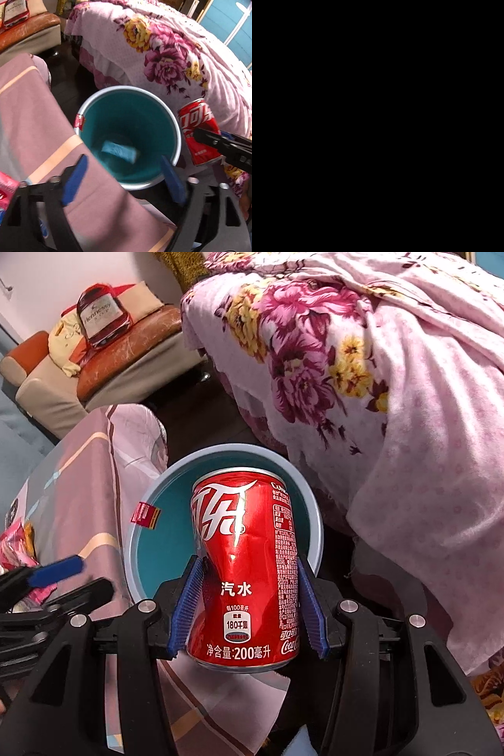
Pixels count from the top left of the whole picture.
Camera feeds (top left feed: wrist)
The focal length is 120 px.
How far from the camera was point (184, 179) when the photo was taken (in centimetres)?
7.7

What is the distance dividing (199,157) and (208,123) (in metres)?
0.049

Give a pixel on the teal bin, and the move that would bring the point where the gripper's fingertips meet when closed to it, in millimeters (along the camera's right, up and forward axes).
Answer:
[178,134], offset (127, 16, 131)

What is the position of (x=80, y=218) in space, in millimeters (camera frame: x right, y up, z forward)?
(-58, -119, 110)

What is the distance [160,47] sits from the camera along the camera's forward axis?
249mm

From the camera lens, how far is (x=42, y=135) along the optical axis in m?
0.140

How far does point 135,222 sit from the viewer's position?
125 millimetres

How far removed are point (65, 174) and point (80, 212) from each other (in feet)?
0.269

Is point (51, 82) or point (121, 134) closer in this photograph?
point (121, 134)

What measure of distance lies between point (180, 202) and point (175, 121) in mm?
236

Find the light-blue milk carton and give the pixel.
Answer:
(119, 151)

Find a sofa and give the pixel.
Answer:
(20, 36)

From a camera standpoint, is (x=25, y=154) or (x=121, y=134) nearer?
(x=25, y=154)

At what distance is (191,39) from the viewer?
24.5cm

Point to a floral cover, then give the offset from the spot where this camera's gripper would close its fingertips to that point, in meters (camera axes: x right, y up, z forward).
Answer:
(165,58), offset (0.106, 0.209, 0.129)

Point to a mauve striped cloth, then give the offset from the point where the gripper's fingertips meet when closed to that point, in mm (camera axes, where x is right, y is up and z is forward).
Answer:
(29, 120), offset (-147, 44, 11)

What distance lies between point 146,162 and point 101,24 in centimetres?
50.5

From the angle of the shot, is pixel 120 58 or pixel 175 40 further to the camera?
pixel 120 58

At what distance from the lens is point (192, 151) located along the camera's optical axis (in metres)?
0.148

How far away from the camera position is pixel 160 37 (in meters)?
0.242

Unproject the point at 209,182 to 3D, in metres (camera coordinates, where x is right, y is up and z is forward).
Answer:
(0.317, -0.214, 0.330)

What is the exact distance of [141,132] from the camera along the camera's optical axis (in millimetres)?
402
